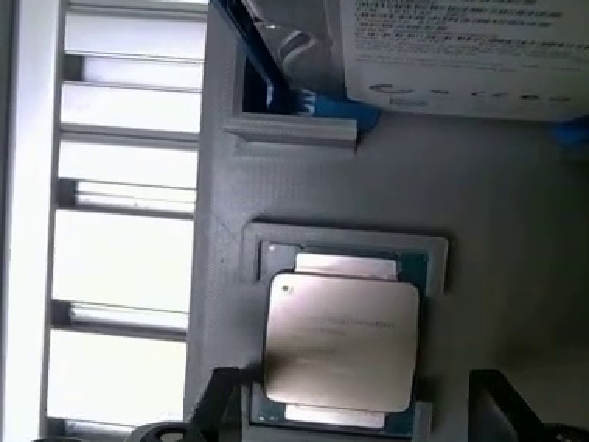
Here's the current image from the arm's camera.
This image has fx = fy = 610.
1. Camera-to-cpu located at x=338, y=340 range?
17.0 centimeters
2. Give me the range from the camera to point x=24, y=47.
19.5 centimeters
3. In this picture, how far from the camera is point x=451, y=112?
16.3 centimeters
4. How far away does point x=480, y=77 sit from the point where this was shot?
11.6 centimeters
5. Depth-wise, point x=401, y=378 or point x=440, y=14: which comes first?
point x=440, y=14
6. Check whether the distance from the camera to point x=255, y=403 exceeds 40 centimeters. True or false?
false
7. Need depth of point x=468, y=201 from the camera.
17.8 centimeters
